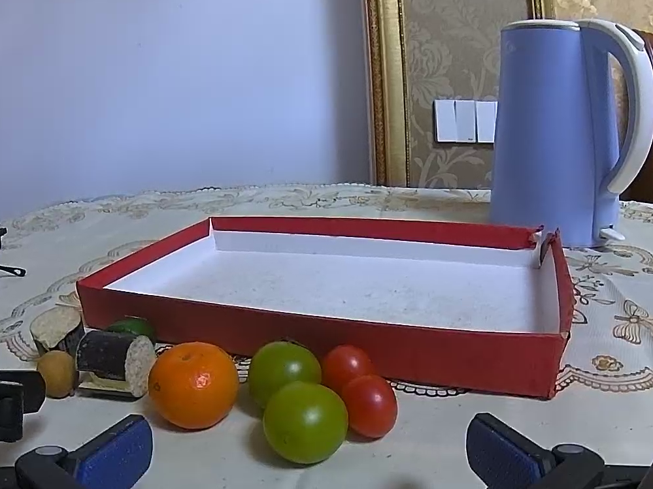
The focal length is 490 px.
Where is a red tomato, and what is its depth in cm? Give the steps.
Location: (368, 396)
Edges: (362, 376), (380, 437)
Size in pixels = √((380 − 362)² + (437 − 376)²) = 64 px
Actual size ≈ 2.7 cm
Distance = focal length × actual size / size in pixels = 490 × 2.7 / 64 = 20.7 cm
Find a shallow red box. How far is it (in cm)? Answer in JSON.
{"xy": [444, 305], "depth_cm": 33.0}
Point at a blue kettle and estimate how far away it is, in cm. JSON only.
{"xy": [561, 166], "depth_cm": 41.9}
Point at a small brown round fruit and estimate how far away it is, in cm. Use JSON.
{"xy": [55, 367], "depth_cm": 24.6}
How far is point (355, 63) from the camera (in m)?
0.995
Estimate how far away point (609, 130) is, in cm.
39.5
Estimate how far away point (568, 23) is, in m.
0.370
